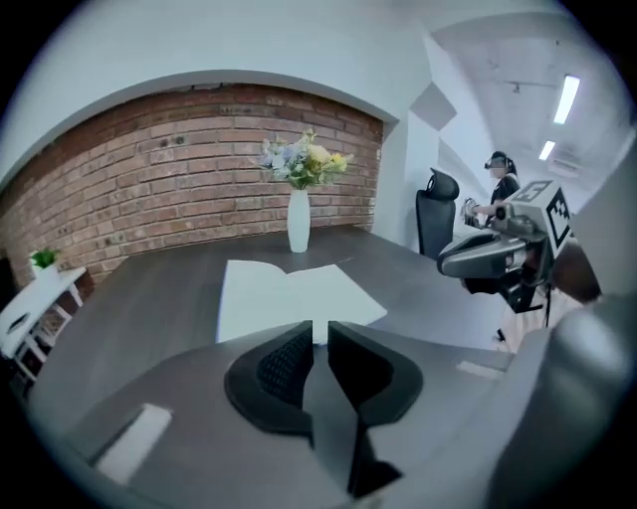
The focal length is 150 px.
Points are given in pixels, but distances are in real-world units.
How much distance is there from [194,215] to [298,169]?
1.646 ft

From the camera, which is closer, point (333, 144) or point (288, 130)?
point (288, 130)

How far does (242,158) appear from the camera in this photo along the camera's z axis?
1.731 ft

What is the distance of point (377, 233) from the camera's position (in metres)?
1.000

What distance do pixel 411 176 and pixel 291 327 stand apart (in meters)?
1.003

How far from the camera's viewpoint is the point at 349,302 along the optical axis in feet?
0.989

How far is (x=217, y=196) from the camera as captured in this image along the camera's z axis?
0.538m

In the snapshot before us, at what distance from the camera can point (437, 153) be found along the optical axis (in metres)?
0.796

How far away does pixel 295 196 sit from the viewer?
1.451 ft

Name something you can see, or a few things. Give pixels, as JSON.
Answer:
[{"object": "white spread", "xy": [290, 294]}]

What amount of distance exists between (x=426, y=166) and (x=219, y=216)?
1220 mm

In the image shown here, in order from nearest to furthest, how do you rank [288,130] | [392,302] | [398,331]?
1. [398,331]
2. [392,302]
3. [288,130]

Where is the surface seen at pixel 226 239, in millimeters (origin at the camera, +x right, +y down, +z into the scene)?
(-429, -58, 615)

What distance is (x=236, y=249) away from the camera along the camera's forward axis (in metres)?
0.523

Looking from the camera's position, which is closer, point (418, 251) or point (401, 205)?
point (401, 205)

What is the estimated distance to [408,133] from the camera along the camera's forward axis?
64.2 cm

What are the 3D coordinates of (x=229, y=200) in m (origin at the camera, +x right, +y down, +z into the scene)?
(-0.393, -0.223, 0.569)

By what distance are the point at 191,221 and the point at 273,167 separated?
46.2 cm
